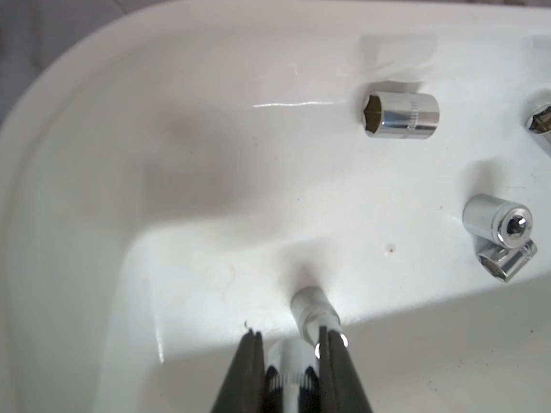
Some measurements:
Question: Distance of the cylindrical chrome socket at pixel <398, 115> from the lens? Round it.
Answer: 0.12 m.

